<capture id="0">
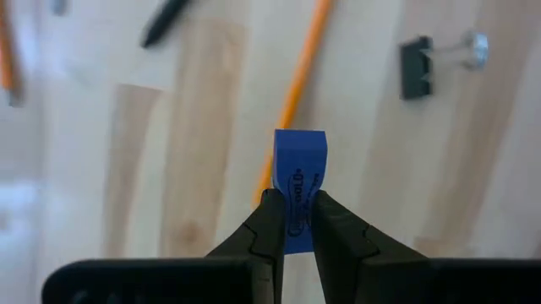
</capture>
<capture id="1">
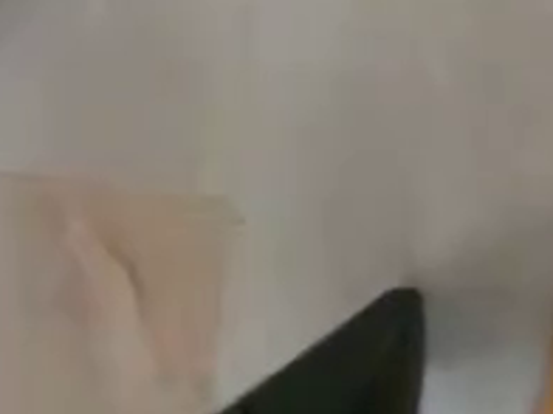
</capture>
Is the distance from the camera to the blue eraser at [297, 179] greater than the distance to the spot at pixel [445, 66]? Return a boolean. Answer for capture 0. false
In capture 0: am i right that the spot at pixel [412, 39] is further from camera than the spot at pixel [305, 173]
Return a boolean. true
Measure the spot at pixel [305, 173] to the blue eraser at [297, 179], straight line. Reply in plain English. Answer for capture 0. It comes to 3 mm.
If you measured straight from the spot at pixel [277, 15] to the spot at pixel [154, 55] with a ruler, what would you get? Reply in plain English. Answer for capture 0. They're about 86 mm apart.
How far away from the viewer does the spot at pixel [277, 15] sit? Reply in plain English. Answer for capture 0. Estimated at 177 mm.
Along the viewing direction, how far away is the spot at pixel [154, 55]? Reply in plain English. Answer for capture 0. Looks like 183 mm.
